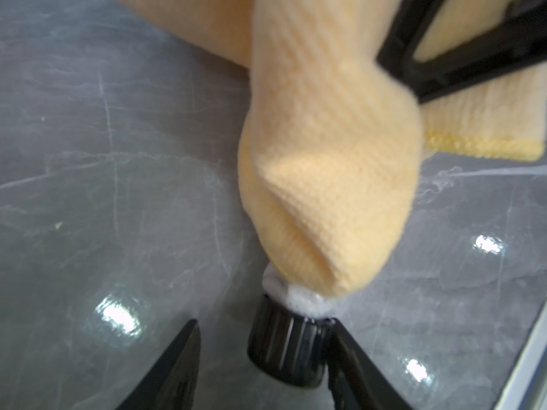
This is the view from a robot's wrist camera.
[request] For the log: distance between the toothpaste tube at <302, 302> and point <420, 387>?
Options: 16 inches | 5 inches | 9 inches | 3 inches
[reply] 3 inches
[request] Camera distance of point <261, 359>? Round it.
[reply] 3 inches
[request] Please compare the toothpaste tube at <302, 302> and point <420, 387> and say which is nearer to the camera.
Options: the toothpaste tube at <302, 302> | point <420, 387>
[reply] the toothpaste tube at <302, 302>
